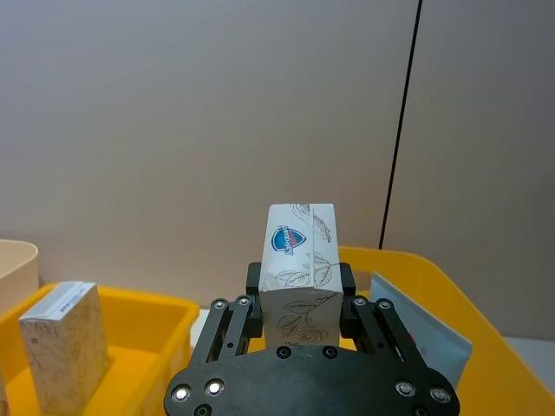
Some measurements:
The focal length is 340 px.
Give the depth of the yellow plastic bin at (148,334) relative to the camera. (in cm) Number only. 37.6
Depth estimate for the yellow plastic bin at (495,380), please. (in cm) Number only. 27.0
